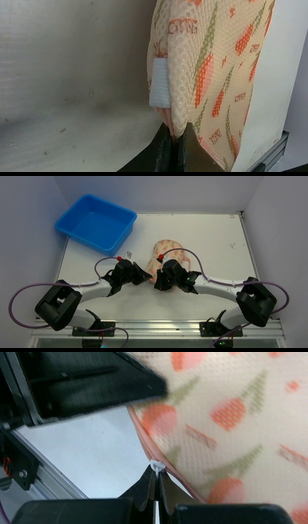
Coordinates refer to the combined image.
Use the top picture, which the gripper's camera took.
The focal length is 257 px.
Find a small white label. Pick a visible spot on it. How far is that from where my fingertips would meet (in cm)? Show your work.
Where the fingertips would meet: at (175, 124), depth: about 14.8 cm
Small white label: at (160, 82), depth: about 12.9 cm
Forward = object depth - fingertip depth = 12.9 - 14.8 = -1.9 cm
Right of the fingertips: about -0.6 cm
Down from the fingertips: about -2.4 cm
Total distance = sqrt(forward^2 + right^2 + down^2) = sqrt((-1.9)^2 + (-0.6)^2 + (-2.4)^2) = 3.1 cm
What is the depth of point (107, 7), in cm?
15.7
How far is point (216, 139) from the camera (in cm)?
20.8
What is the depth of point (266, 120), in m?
0.518
